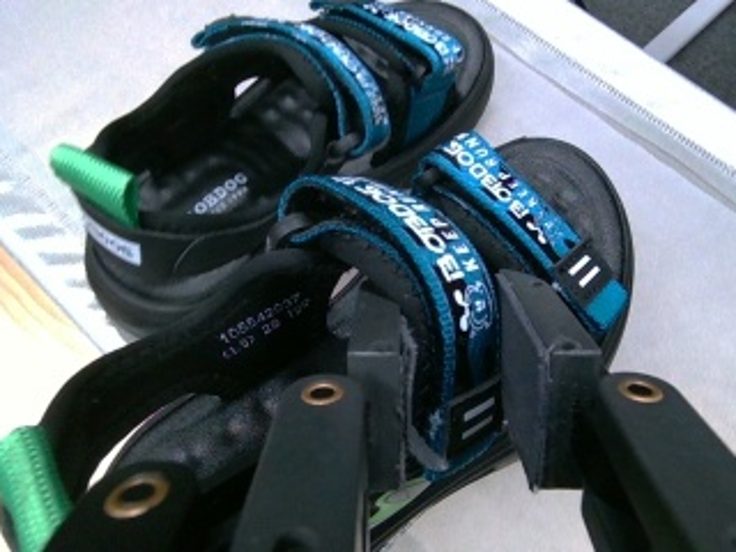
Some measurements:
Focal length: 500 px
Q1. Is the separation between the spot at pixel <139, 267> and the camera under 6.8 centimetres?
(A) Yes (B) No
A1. (B) No

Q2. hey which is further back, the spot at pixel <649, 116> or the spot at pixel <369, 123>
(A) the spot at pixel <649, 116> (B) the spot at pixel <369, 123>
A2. (A) the spot at pixel <649, 116>

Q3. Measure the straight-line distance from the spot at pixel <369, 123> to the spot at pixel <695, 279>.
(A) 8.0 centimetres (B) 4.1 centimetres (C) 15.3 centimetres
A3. (C) 15.3 centimetres

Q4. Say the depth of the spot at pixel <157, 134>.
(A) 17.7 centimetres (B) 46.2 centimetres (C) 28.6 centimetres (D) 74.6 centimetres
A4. (A) 17.7 centimetres

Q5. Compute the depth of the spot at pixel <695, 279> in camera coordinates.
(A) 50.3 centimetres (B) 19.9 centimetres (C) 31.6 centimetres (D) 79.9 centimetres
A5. (B) 19.9 centimetres

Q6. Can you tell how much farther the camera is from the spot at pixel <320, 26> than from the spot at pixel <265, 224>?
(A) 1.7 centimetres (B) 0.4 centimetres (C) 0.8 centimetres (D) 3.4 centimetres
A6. (D) 3.4 centimetres

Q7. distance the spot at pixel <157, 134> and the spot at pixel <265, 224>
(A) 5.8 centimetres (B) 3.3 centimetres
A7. (A) 5.8 centimetres

